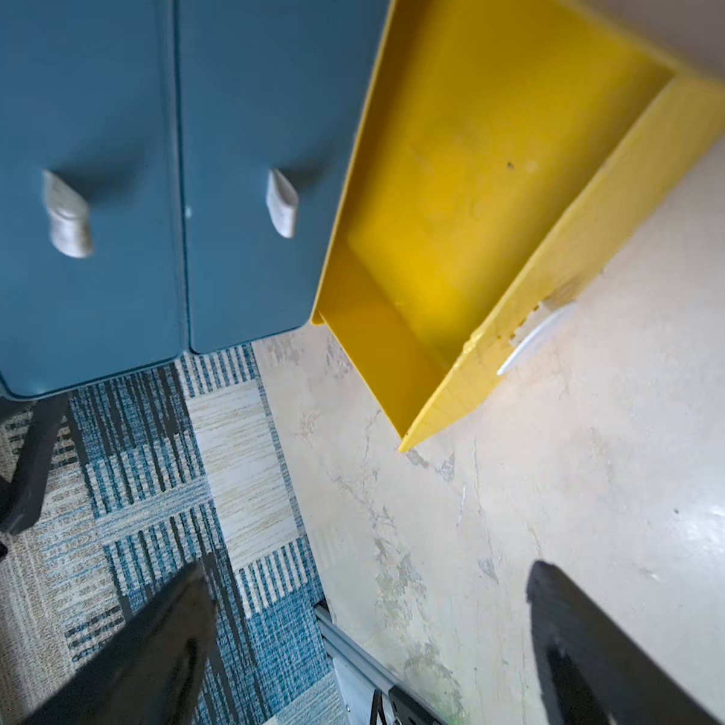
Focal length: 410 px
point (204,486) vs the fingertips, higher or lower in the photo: higher
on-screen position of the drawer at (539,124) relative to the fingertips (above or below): above
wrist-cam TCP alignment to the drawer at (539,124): 77 millimetres to the right and 94 millimetres up
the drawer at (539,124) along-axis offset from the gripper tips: 152 millimetres
